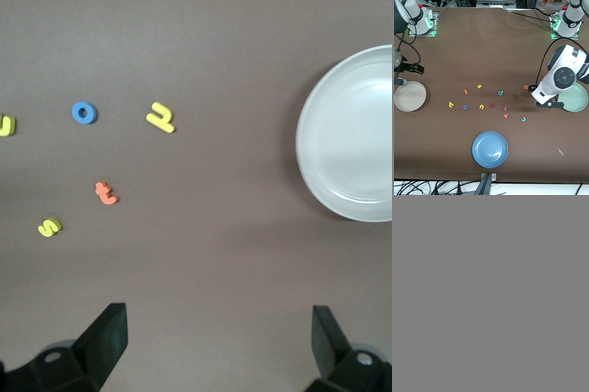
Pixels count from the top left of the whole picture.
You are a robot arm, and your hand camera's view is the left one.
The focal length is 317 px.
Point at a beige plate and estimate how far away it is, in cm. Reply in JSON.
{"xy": [386, 132], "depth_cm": 37.2}
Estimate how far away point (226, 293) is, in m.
0.44
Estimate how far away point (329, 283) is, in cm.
43.7
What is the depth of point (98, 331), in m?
0.12
